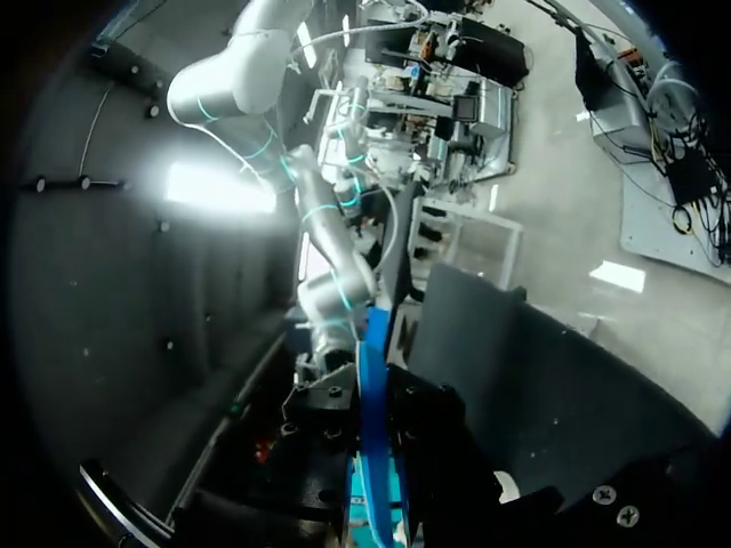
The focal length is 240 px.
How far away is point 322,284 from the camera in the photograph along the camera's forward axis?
0.51m

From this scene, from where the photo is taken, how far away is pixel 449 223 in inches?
106.26

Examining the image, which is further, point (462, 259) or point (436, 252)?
point (436, 252)

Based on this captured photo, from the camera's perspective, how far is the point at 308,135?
5051mm

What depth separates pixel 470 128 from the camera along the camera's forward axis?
4.860 feet

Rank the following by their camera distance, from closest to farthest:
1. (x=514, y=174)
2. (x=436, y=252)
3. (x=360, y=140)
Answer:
(x=360, y=140) < (x=514, y=174) < (x=436, y=252)

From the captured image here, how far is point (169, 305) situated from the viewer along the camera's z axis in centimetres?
226.0

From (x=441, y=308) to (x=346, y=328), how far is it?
230 mm

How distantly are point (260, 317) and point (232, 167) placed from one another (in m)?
3.80

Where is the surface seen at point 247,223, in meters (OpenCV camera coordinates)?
(-2.507, -1.153, 4.257)

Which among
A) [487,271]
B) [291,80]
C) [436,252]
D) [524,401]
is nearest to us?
[524,401]

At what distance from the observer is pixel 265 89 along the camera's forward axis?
0.23 meters

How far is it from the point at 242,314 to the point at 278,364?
5.131 ft

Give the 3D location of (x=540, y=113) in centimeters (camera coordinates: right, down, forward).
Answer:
(110.3, -110.2, 100.2)

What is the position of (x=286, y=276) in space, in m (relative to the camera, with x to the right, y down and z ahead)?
(-2.358, -0.111, 6.268)

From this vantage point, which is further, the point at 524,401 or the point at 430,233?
the point at 430,233

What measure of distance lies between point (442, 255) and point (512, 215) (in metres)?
1.37

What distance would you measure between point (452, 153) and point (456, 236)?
1.28 metres

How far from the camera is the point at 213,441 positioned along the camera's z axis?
2422mm

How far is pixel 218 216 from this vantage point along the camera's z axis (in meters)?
3.29

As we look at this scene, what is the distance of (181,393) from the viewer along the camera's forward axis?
8.085ft

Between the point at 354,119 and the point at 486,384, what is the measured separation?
172.0cm

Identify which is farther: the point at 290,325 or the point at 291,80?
the point at 291,80
